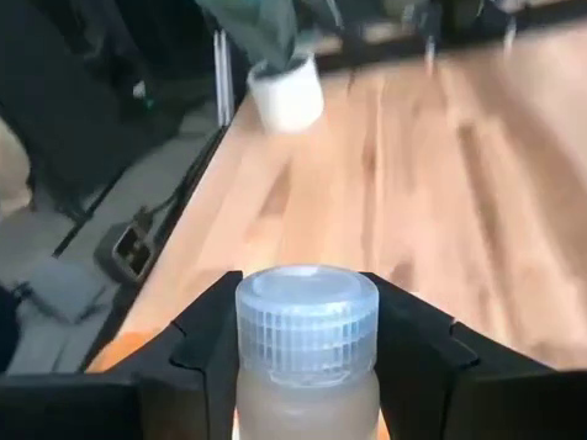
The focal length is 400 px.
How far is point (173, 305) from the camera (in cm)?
36.8
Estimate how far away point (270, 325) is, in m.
0.08
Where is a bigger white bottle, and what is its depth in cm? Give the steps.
Location: (306, 305)
Opposite edges: (240, 353), (376, 352)
Size in the image = √((376 - 240)² + (353 - 352)²) = 136 px
Real size ≈ 2.9 cm
Depth = focal length × real size / size in the image = 400 × 2.9 / 136 = 8.5 cm
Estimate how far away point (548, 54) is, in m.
0.51
